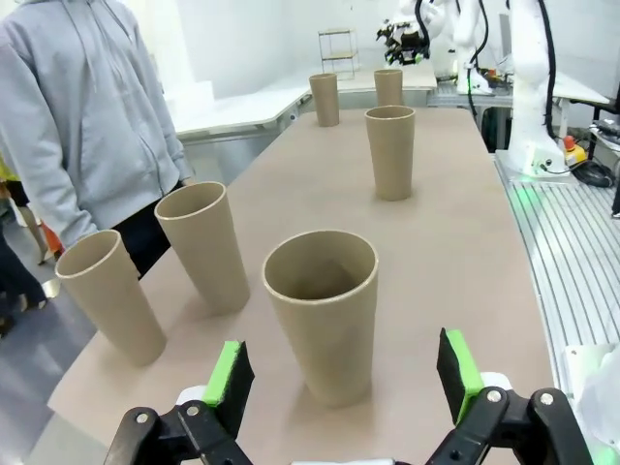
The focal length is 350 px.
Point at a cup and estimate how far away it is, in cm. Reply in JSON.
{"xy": [323, 310], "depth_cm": 22.9}
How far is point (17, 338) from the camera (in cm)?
172.5
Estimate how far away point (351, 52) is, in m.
2.32
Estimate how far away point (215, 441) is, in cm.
7.7
